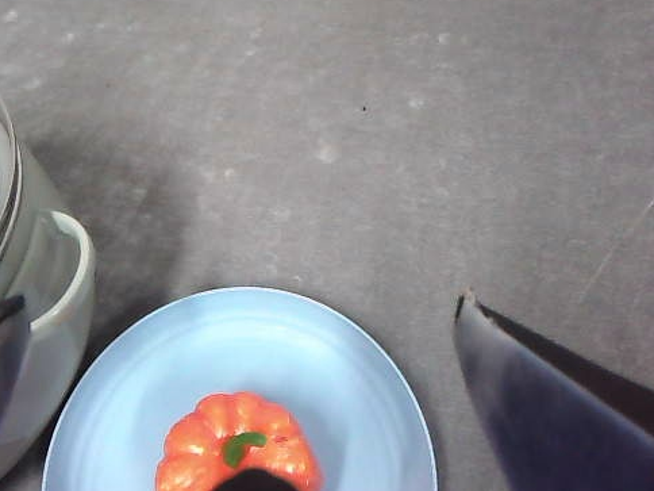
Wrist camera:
| the pumpkin at column 234, row 467 approach-axis distance ahead of gripper | 97 mm |
| the plate at column 369, row 440 forward separation from the gripper tips along the approach axis | 142 mm |
| TCP centering move for the pumpkin at column 234, row 467 | Left: 4 mm, down: 141 mm |
| lateral move to align with the plate at column 369, row 440 | Right: 67 mm |
| fingers-to-plate at column 369, row 440 vertical offset, gripper frame | Down: 169 mm |
